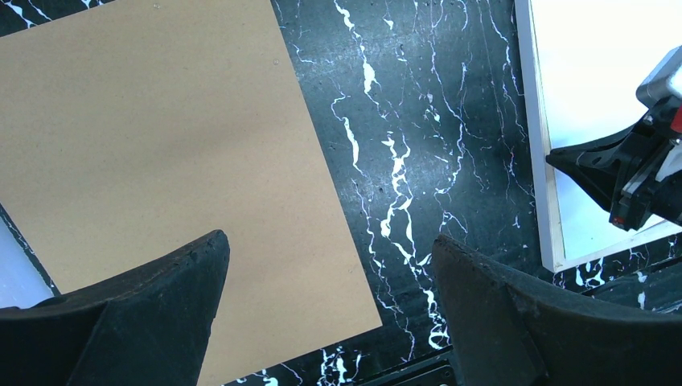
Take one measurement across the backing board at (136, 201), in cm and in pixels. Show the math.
True size ≈ 30.4 cm
Endpoints: (27, 239), (318, 139)
Size in the image = sqrt((318 - 27)^2 + (239 - 139)^2) = 308 px
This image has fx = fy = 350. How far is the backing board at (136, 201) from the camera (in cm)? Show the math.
Depth = focal length * true size / size in the image = 350 * 30.4 / 308 = 34.5 cm
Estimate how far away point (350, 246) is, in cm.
38.5
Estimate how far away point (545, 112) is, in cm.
37.3
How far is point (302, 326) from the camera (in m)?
0.41
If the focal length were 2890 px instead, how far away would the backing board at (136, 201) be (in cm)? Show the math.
Depth = focal length * true size / size in the image = 2890 * 30.4 / 308 = 285.2 cm
